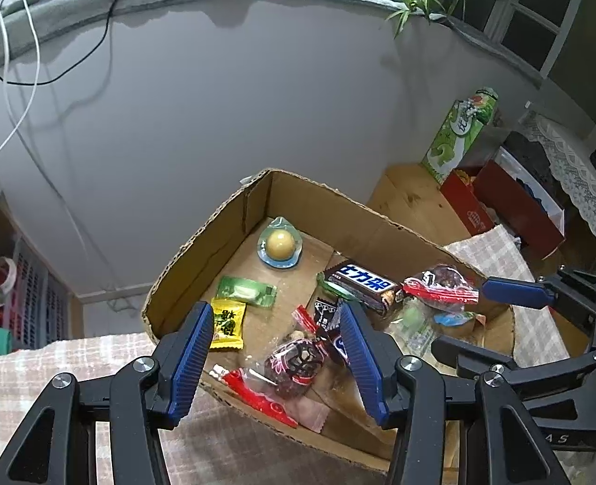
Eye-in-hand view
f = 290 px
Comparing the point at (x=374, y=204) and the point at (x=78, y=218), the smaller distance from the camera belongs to the point at (x=78, y=218).
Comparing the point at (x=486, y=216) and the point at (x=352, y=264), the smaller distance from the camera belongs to the point at (x=352, y=264).
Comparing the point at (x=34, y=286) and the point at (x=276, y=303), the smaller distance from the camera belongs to the point at (x=276, y=303).
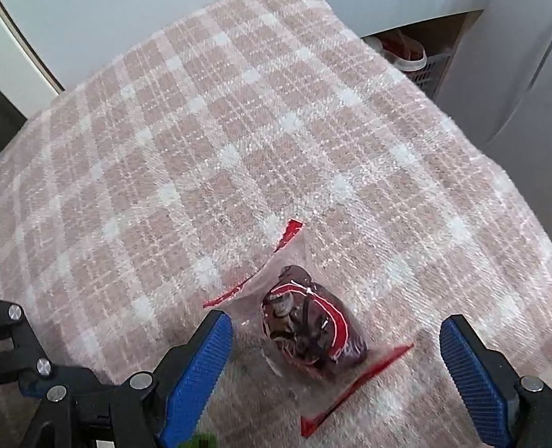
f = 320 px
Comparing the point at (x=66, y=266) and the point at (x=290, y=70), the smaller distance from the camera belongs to the point at (x=66, y=266).
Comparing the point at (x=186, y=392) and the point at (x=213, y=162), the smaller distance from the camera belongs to the point at (x=186, y=392).
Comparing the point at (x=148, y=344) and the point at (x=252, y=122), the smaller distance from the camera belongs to the point at (x=148, y=344).
